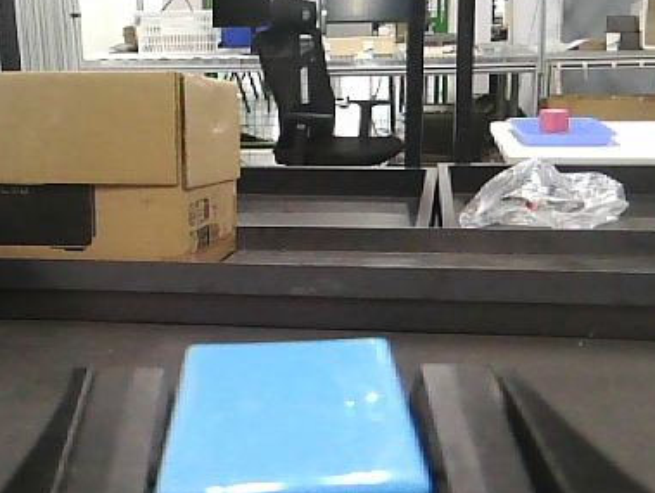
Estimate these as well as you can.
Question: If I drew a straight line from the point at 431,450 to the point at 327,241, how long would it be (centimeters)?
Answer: 106.0 cm

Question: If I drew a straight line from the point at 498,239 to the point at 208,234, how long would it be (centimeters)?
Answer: 38.6 cm

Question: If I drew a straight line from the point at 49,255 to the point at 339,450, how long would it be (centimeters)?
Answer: 94.8 cm

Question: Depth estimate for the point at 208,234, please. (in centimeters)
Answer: 103.5 cm

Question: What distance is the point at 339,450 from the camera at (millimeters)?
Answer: 92 mm

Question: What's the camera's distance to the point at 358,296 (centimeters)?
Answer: 93.1 cm

